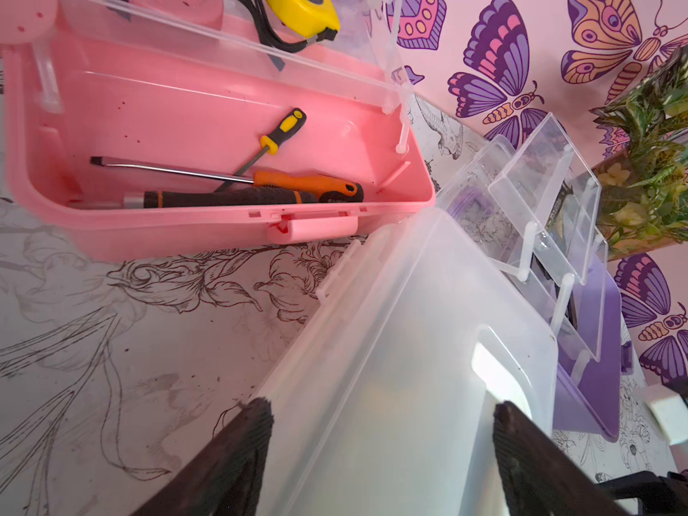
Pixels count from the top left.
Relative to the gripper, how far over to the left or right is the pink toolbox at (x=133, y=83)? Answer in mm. It comes to 197 mm left.
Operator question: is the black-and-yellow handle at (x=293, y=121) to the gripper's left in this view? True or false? True
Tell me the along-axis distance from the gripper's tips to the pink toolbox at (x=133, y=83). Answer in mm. About 195 mm along the axis.
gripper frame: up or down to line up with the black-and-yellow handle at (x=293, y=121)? Go up.
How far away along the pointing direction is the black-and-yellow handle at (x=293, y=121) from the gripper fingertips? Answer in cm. 24.2 cm.
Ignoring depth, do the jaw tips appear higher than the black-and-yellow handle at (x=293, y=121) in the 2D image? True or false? False.
